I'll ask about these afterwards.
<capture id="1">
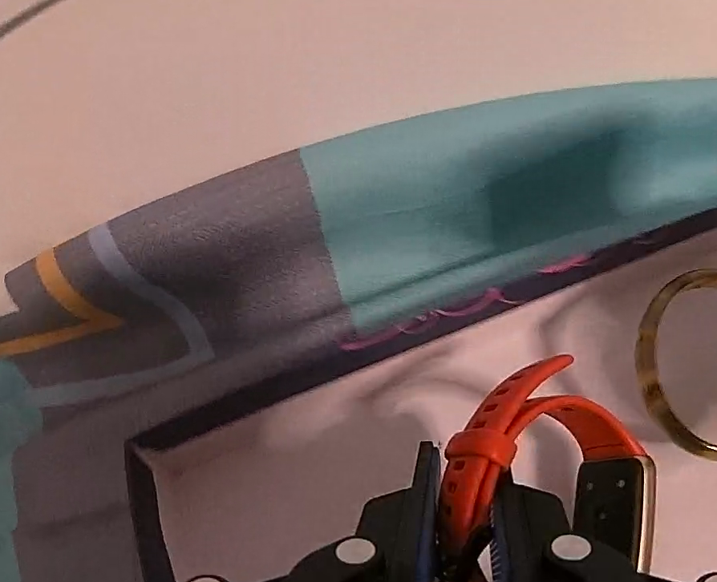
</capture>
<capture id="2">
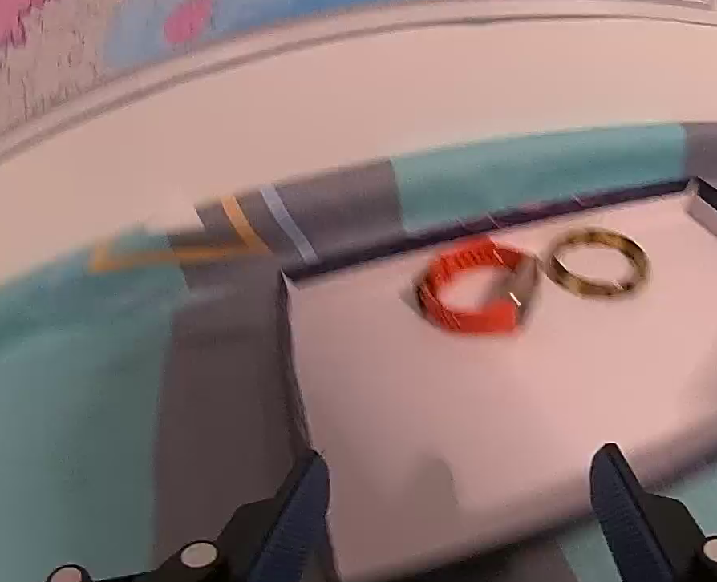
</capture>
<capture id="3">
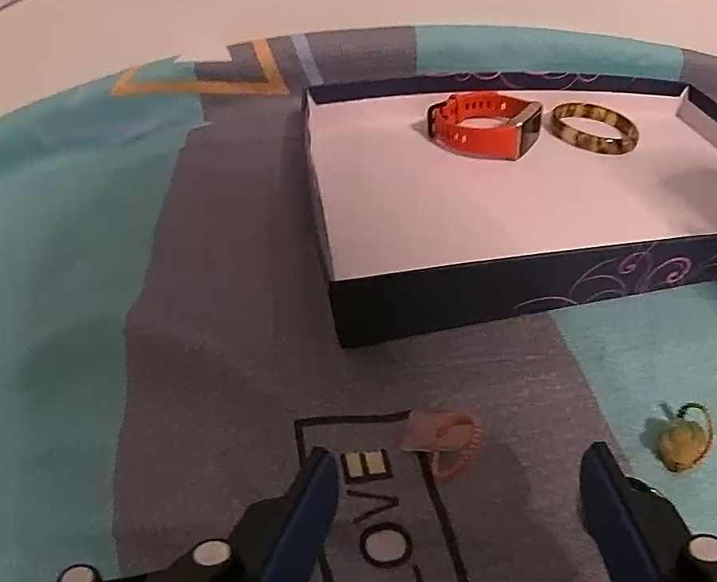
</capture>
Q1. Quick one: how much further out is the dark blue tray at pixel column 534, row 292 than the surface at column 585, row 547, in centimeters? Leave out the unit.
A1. 5.8

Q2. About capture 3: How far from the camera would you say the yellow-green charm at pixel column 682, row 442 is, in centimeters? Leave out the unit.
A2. 12.8

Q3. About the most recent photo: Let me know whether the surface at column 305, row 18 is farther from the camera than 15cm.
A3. Yes

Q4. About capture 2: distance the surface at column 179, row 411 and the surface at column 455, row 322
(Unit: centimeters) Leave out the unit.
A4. 15.6

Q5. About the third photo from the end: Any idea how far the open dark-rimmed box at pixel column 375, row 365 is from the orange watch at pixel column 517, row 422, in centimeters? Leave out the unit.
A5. 5.8

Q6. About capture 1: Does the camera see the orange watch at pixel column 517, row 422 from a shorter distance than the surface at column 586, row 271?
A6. Yes

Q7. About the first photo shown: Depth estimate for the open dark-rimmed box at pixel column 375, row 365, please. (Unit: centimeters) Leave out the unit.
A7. 15.5

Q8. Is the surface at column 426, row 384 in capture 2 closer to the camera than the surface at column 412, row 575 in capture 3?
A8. No

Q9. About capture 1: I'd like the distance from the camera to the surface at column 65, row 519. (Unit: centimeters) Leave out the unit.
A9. 15.3

